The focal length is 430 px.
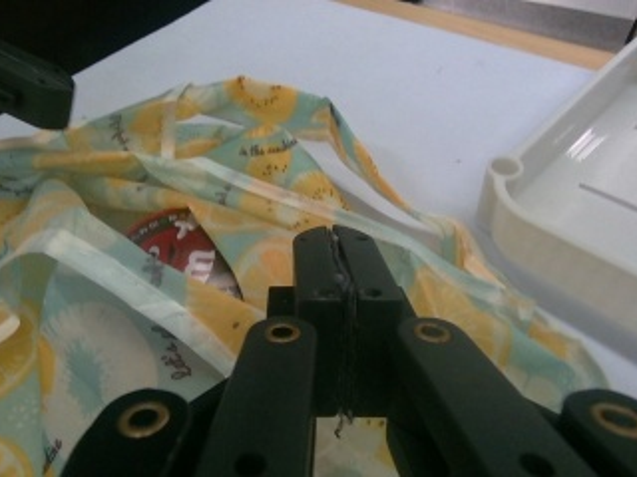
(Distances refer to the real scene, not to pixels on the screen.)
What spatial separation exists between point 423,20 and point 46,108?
0.33 metres

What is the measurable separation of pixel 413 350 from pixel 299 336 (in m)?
0.02

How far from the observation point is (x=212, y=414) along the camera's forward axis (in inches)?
2.43

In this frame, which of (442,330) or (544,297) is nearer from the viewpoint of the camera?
(442,330)

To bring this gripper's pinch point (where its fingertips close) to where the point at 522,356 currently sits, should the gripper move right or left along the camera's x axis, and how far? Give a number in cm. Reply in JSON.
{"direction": "right", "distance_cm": 6.8}

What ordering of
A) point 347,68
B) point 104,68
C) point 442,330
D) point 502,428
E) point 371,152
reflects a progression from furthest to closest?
point 104,68
point 347,68
point 371,152
point 442,330
point 502,428

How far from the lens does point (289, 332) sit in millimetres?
73

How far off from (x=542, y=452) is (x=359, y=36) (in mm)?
389

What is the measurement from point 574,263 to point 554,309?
28 mm

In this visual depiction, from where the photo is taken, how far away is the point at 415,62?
1.134 feet

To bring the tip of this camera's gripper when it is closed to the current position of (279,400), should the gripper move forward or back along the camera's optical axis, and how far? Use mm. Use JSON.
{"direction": "back", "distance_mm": 57}

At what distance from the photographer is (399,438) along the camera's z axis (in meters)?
0.07

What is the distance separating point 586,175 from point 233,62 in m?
0.29

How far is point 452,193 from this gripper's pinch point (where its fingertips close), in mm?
166

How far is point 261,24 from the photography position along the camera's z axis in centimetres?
41.9

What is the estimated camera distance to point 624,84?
27.9cm

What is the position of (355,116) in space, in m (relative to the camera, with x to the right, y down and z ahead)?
(0.026, -0.088, 0.312)

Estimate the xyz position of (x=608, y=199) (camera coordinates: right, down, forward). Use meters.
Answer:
(0.154, -0.021, 0.238)

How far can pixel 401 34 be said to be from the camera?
37.5 centimetres

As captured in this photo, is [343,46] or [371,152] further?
[343,46]

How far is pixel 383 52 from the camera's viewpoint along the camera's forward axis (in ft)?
1.19

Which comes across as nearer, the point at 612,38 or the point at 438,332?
the point at 438,332

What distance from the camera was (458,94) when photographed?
0.31 m

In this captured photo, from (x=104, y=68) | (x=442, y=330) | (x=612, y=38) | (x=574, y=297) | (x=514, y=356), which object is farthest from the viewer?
(x=612, y=38)

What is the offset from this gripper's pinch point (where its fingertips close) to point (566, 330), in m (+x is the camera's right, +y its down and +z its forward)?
(0.108, 0.035, 0.085)

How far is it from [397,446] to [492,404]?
0.073 ft

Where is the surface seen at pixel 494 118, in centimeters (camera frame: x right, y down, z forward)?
(11.7, -8.0, 29.4)
